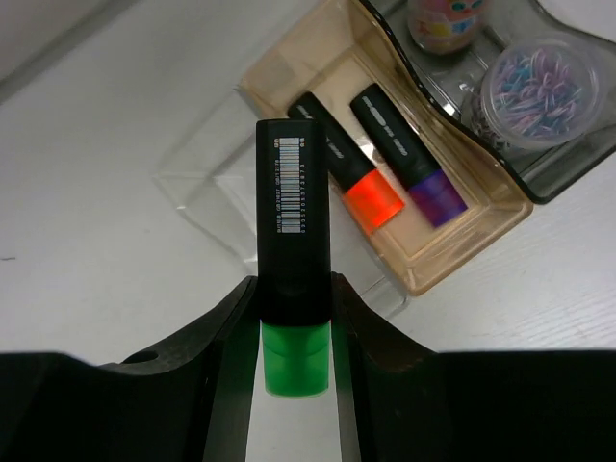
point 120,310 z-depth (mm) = 323
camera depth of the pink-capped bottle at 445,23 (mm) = 211
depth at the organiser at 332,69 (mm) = 271
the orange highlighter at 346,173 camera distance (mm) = 258
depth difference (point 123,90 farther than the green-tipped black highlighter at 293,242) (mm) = 173
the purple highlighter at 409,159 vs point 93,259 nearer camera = purple highlighter at 409,159
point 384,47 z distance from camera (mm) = 216
